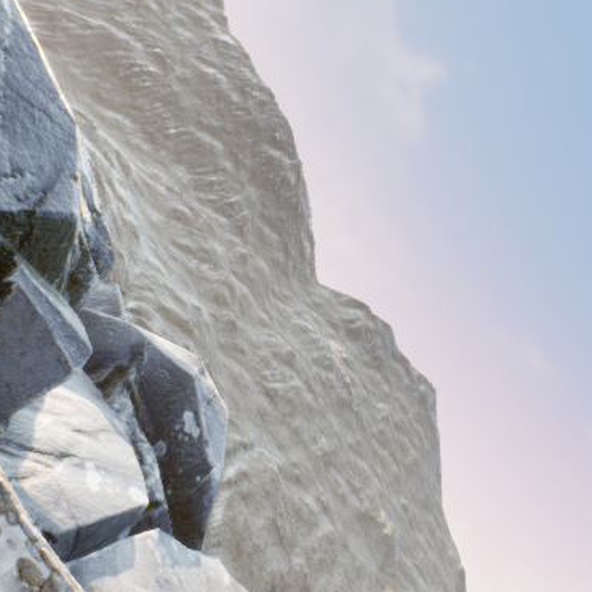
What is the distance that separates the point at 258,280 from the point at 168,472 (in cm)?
6056

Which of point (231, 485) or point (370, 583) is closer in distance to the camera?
point (231, 485)

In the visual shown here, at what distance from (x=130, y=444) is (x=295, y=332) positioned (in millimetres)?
64925

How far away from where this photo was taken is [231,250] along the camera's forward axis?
240 feet

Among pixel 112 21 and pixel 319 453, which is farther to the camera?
pixel 112 21

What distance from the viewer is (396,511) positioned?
252ft

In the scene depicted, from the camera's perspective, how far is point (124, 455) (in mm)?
13832

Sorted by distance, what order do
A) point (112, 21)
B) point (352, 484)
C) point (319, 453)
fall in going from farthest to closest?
1. point (112, 21)
2. point (352, 484)
3. point (319, 453)

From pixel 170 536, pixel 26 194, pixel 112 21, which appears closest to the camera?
pixel 26 194

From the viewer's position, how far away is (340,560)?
47.2 m

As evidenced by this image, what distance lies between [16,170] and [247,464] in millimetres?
33944

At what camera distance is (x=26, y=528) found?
8.01 meters

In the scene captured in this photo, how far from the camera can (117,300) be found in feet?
69.0

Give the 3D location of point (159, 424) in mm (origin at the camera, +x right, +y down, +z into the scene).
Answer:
(-4238, 3960, 17350)

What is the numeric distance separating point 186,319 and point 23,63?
32.8 m

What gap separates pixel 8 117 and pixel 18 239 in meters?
2.47

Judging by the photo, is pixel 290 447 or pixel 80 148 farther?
pixel 290 447

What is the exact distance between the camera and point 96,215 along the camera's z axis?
14841 millimetres

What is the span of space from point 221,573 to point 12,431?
24.5 ft

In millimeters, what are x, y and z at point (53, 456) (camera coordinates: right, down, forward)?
(-4882, 3196, 11517)

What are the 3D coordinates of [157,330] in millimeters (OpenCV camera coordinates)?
(-9177, 2099, 36285)

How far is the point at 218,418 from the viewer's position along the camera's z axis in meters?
19.3

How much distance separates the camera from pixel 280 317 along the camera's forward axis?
259 ft
